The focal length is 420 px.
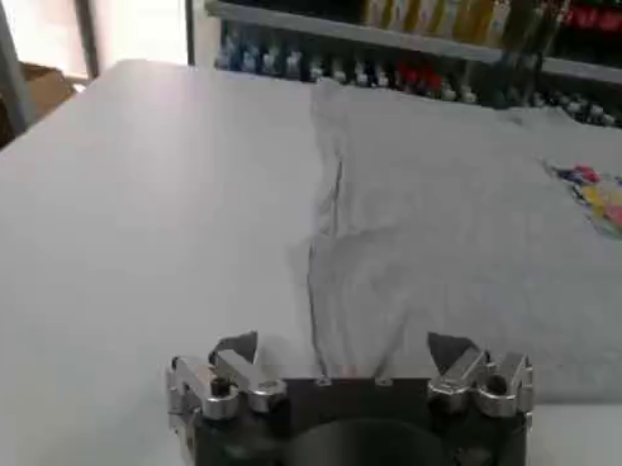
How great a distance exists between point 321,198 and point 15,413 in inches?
9.88

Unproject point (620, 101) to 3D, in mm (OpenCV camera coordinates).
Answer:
(1120, -475, 1481)

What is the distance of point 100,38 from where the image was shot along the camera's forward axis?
1885 mm

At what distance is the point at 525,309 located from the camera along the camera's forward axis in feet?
0.924

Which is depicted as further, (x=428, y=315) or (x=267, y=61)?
(x=267, y=61)

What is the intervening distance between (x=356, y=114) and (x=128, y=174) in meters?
0.284

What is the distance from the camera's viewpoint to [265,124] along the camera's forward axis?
464mm

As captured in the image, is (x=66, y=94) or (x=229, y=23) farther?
(x=66, y=94)

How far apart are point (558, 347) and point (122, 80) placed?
0.528 m

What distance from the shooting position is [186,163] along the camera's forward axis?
14.96 inches

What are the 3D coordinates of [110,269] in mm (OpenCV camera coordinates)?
(-127, 23, 267)

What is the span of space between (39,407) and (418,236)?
26.9 cm

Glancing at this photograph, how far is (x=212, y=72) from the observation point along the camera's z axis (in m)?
0.572

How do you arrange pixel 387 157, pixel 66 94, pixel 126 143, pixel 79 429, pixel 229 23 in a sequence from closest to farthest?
pixel 79 429 < pixel 126 143 < pixel 387 157 < pixel 229 23 < pixel 66 94

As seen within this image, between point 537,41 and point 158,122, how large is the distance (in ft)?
3.731

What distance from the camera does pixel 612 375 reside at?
0.798ft

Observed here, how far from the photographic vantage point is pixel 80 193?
0.326 metres

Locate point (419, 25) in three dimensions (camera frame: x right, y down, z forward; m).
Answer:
(0.322, -0.610, 1.227)

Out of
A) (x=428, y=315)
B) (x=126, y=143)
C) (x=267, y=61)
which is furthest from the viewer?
(x=267, y=61)

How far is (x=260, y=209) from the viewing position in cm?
33.8

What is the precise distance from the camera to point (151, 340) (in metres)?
0.229

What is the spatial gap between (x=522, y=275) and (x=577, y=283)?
0.144ft

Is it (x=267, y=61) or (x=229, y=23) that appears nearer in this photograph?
(x=267, y=61)
